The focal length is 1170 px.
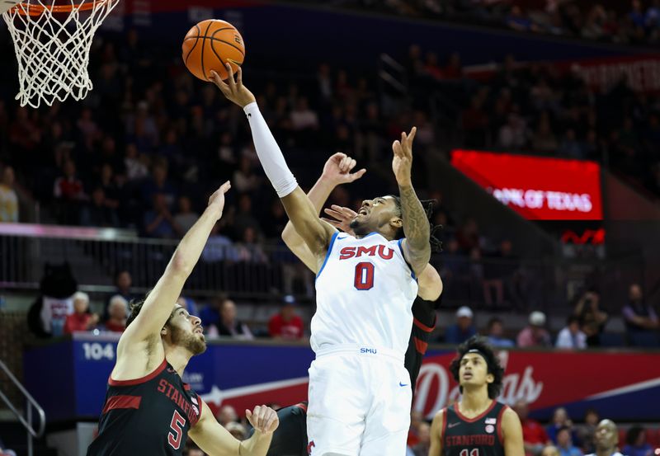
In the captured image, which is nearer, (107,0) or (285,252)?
(107,0)

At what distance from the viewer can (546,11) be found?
87.6 feet

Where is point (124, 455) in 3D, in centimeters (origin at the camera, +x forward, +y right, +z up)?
(584, -102, -113)

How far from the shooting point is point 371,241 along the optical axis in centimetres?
682

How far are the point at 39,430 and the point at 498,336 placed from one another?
6862 millimetres

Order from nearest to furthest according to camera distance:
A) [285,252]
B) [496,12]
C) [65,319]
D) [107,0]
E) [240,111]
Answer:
[107,0] < [65,319] < [285,252] < [240,111] < [496,12]

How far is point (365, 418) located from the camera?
6.46 meters

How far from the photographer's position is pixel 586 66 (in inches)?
1038

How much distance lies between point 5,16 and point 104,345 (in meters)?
6.16

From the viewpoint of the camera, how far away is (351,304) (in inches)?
258

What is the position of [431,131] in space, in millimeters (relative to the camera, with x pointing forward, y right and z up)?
(22844, 1970, 1881)

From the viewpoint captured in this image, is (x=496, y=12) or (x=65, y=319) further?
(x=496, y=12)

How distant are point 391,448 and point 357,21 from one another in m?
17.1

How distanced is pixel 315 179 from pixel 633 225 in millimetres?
6596

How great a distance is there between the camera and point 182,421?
6.12 meters

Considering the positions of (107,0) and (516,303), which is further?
(516,303)

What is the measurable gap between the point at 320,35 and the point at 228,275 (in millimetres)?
8216

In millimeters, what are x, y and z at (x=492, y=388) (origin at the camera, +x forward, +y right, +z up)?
(9172, 1269, -1259)

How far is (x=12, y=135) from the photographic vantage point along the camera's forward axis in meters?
17.4

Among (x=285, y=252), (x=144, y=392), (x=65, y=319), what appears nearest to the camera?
(x=144, y=392)

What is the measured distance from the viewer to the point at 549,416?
16.8 metres

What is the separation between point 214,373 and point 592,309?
6517 mm

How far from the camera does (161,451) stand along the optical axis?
5930mm
